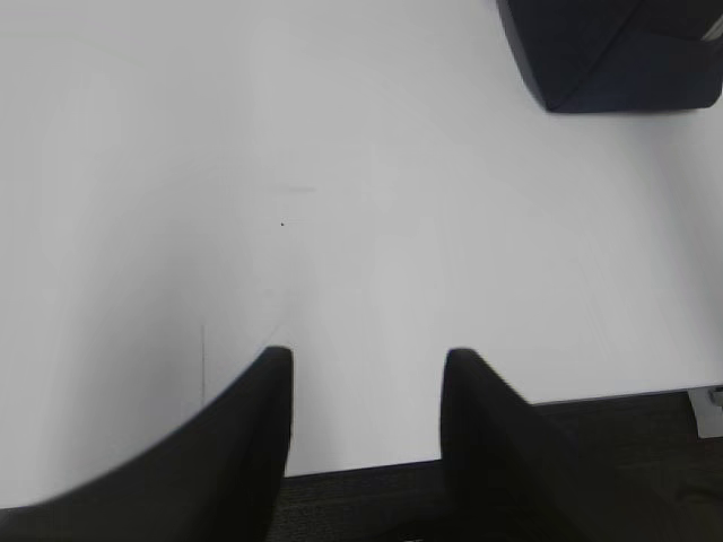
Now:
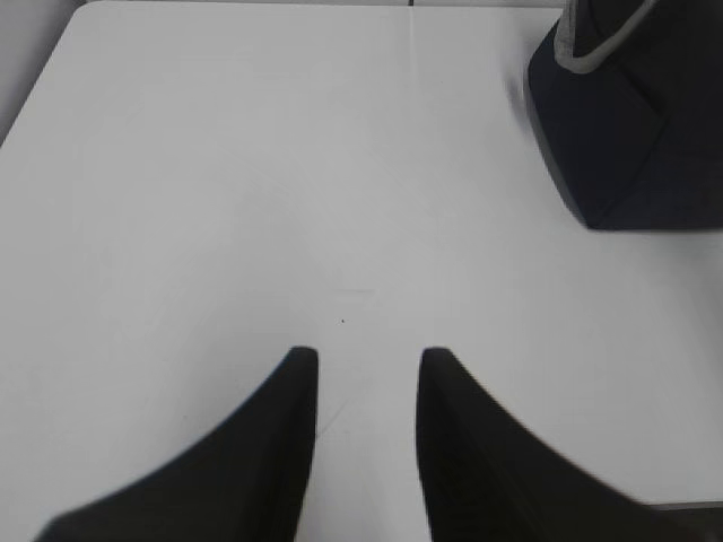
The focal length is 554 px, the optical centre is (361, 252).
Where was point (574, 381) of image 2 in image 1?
[526, 282]
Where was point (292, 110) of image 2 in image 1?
out of view
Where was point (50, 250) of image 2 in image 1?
out of view
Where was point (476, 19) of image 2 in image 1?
out of view
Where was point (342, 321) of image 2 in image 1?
[284, 226]
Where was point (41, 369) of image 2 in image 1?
out of view
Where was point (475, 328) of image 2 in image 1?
[426, 229]
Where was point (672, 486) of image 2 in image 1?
[614, 384]
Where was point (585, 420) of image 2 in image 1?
[534, 323]
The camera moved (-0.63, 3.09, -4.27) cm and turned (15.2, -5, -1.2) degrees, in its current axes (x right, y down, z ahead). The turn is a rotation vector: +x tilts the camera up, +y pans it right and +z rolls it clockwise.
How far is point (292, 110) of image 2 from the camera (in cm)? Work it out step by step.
Match in image 1: out of view, so can't triangulate
Estimated depth ~ 57.5 cm
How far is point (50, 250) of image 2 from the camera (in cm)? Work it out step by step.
Match in image 1: out of view, so can't triangulate
Estimated depth ~ 45.5 cm
